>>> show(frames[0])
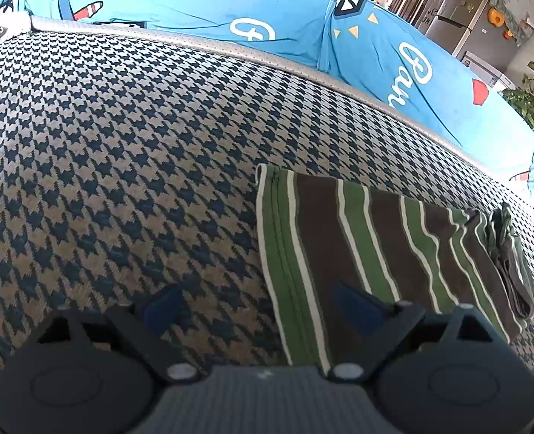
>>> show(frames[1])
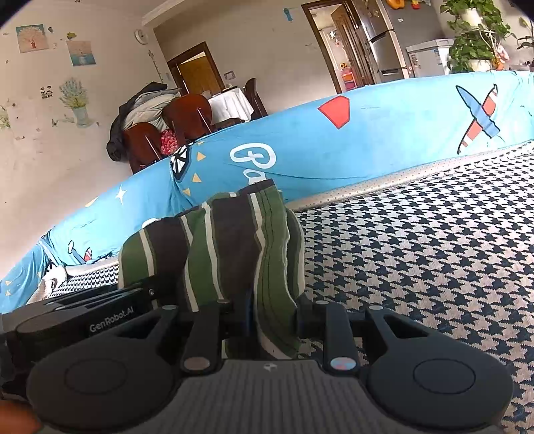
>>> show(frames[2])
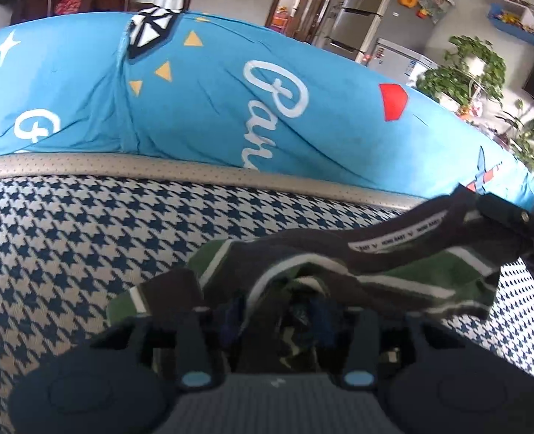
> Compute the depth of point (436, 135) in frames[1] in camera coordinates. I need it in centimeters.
37.0
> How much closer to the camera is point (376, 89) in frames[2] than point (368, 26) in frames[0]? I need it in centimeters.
5.7
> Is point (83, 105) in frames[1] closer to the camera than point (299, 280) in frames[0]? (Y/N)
N
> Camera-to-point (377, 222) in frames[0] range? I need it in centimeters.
24.9
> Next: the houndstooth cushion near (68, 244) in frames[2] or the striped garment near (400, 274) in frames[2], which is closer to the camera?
striped garment
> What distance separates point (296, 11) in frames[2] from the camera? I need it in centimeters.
348.2
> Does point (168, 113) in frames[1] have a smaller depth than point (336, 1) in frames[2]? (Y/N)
Y
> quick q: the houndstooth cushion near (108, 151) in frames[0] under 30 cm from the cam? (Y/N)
Y
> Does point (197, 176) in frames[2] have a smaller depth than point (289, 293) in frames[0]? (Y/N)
N
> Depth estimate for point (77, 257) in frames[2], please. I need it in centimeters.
19.1
